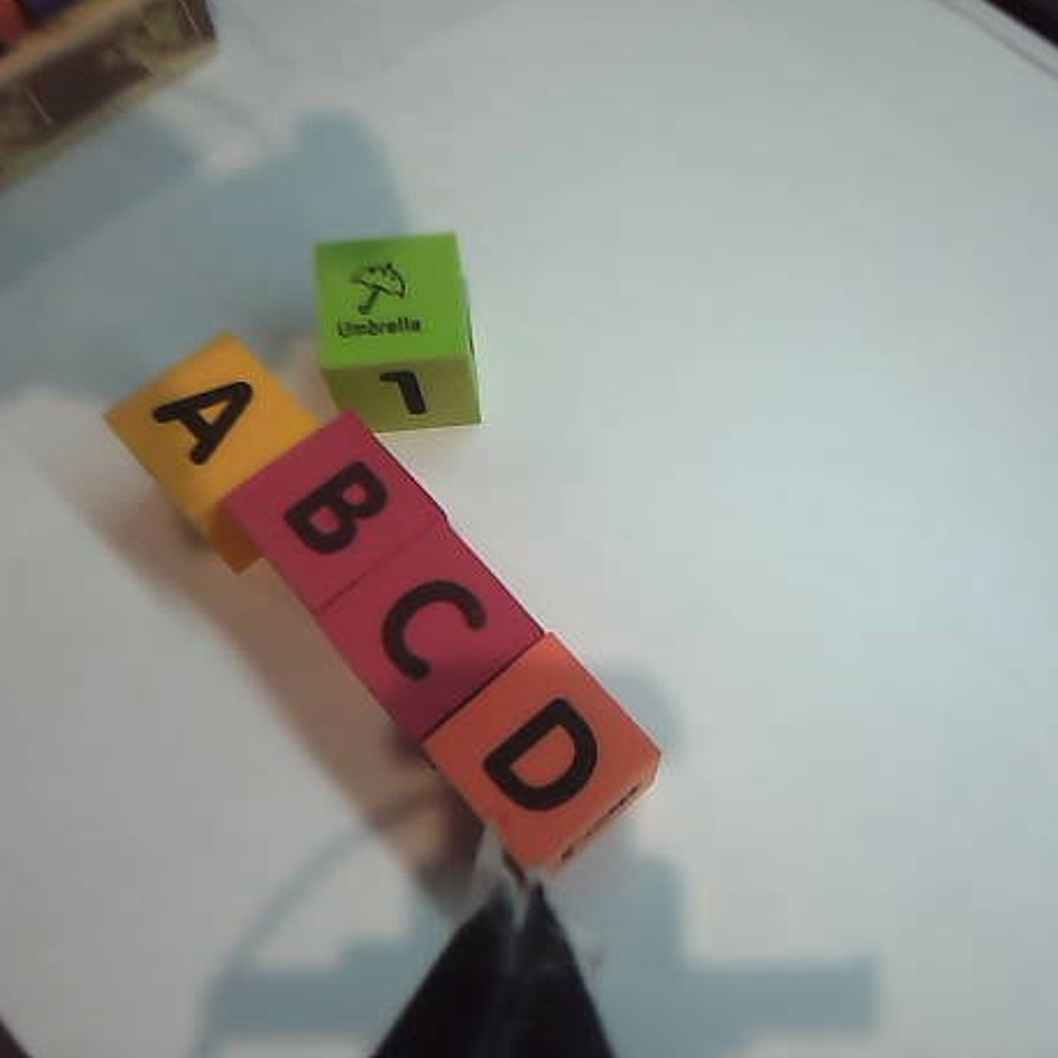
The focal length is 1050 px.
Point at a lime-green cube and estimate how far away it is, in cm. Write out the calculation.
Position in the image: (394, 295)
Edge pixels: (386, 239), (402, 426)
Apparent size = √((402 − 386)² + (426 − 239)²) = 188 px
Physical size ≈ 6.8 cm
Depth = focal length × physical size ÷ apparent size = 1050 × 6.8 ÷ 188 = 38.0 cm
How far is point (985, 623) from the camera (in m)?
0.380
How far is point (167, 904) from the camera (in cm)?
33.4
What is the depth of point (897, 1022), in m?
0.328
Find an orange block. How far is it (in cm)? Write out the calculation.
Position in the image: (542, 751)
Edge pixels: (484, 689), (603, 822)
Apparent size = √((603 − 484)² + (822 − 689)²) = 178 px
Physical size ≈ 5.2 cm
Depth = focal length × physical size ÷ apparent size = 1050 × 5.2 ÷ 178 = 30.7 cm
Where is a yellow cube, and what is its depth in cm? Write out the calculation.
Position in the image: (209, 422)
Edge pixels: (171, 494), (290, 391)
Apparent size = √((290 − 171)² + (494 − 391)²) = 157 px
Physical size ≈ 5.0 cm
Depth = focal length × physical size ÷ apparent size = 1050 × 5.0 ÷ 157 = 33.4 cm
